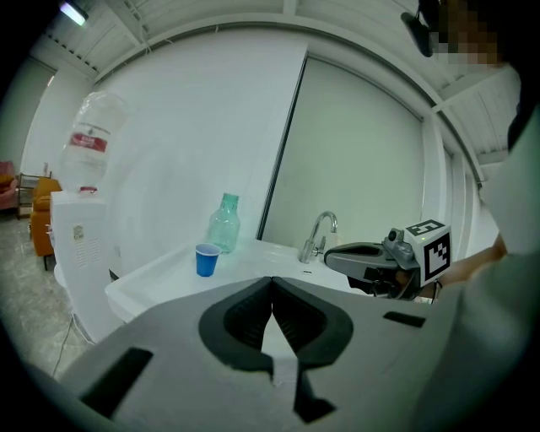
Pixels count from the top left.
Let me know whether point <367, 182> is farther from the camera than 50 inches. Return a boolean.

false

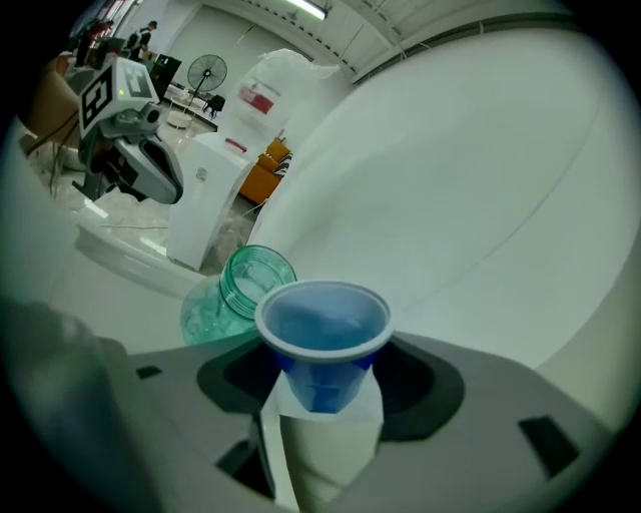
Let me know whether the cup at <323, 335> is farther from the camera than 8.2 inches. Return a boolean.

false

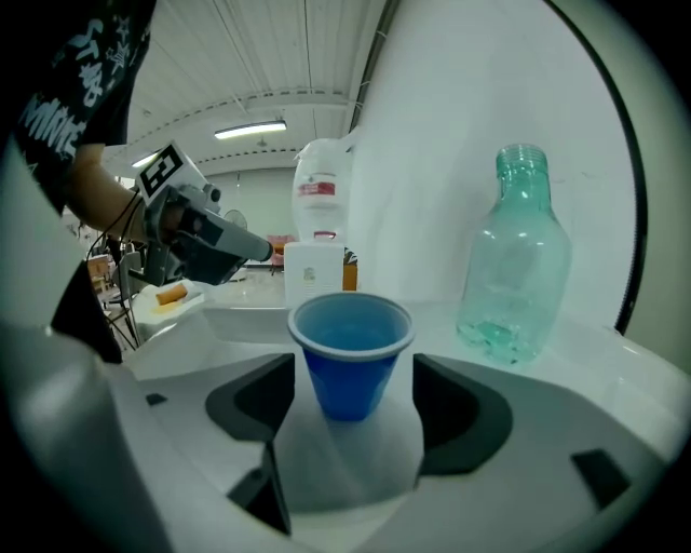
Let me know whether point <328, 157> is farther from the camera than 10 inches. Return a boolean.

true

